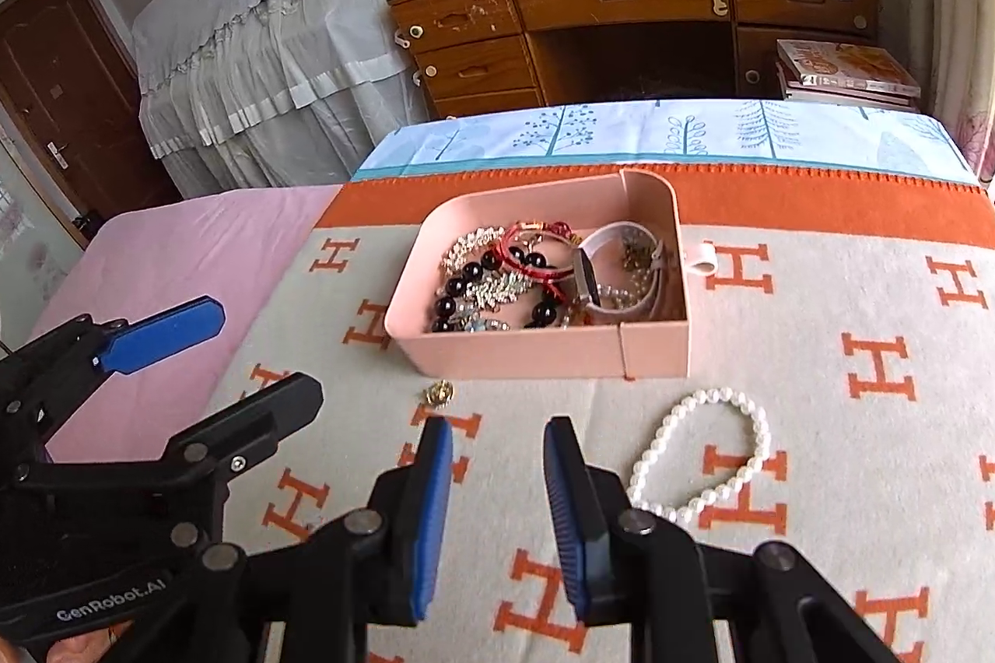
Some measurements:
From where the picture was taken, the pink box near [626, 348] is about 23.8 centimetres away.
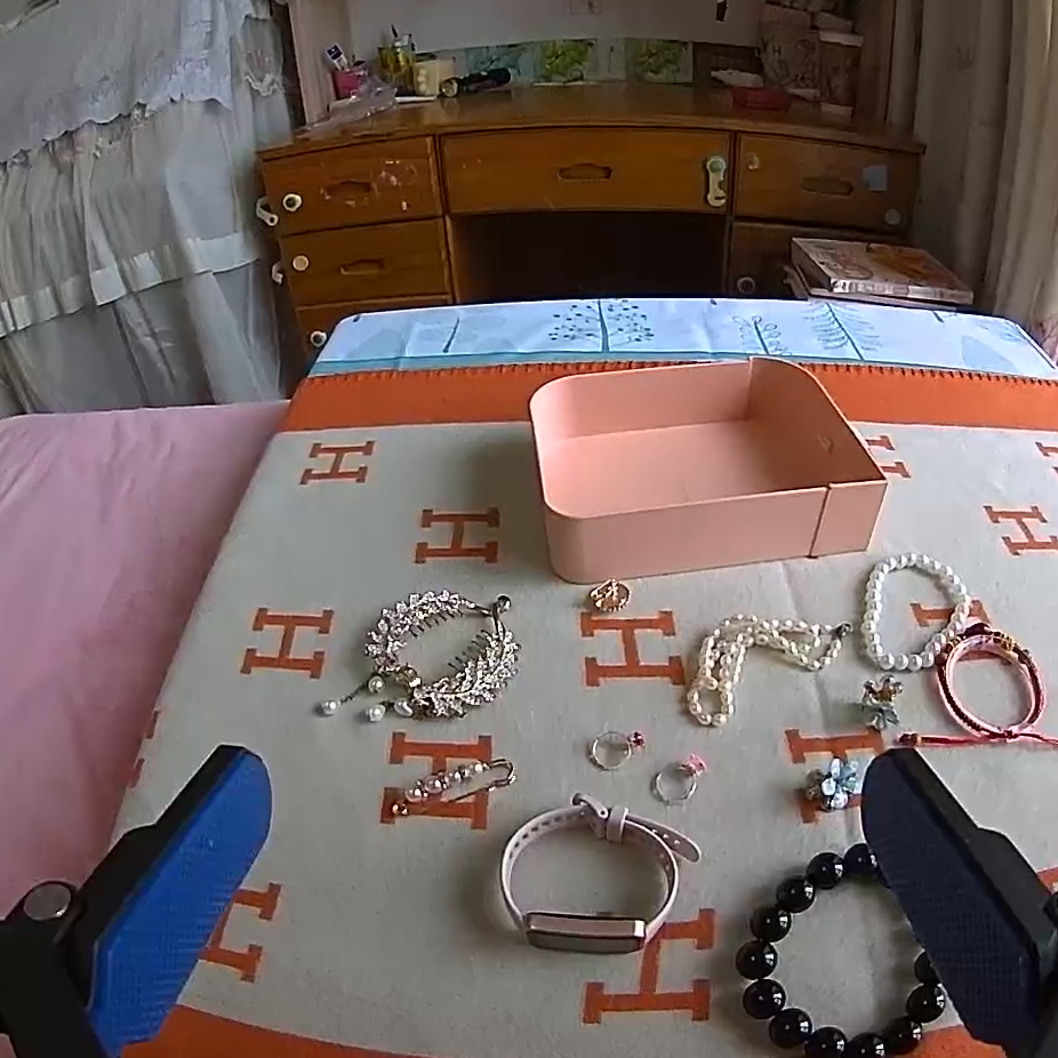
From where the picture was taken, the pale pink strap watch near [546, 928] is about 21.6 centimetres away.
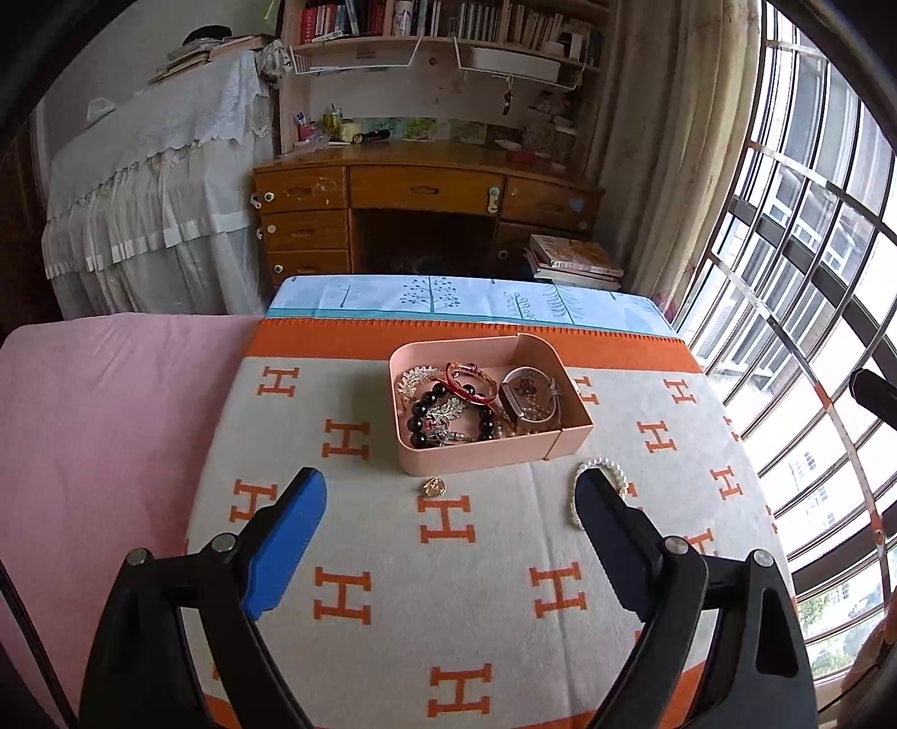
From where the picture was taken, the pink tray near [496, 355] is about 38.4 centimetres away.
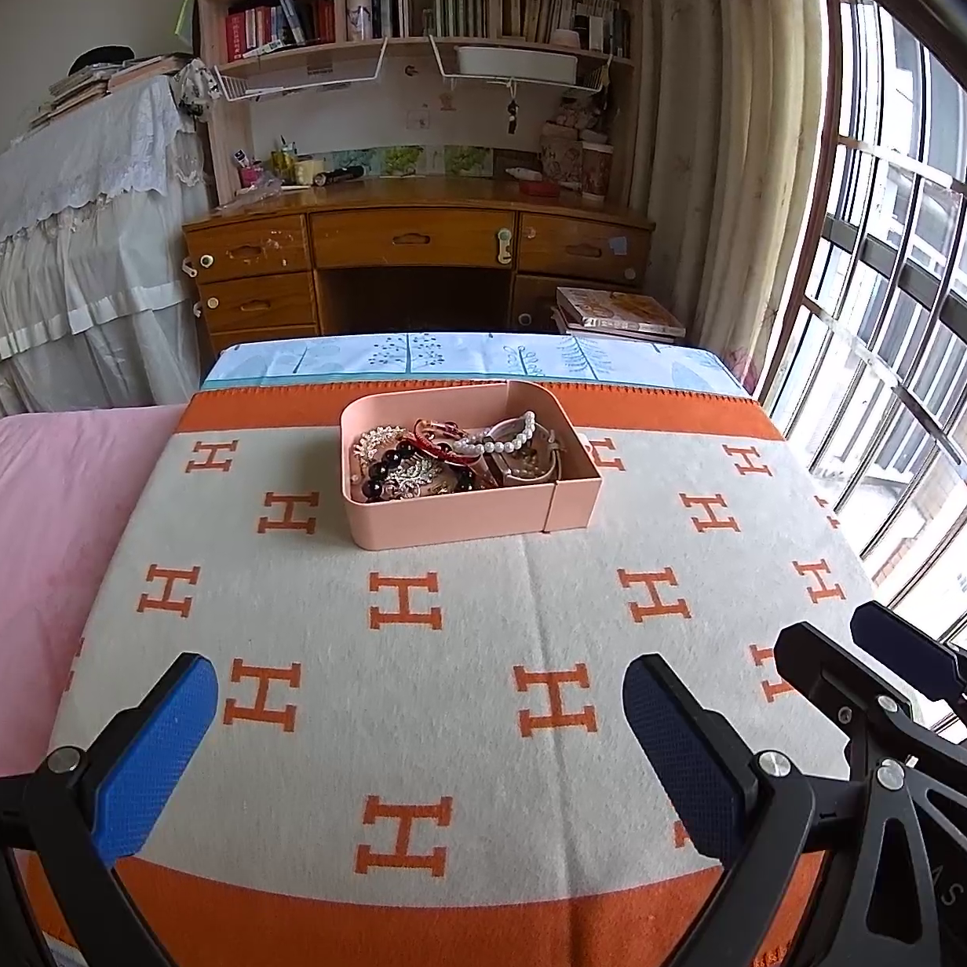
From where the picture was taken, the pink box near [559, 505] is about 32.3 centimetres away.
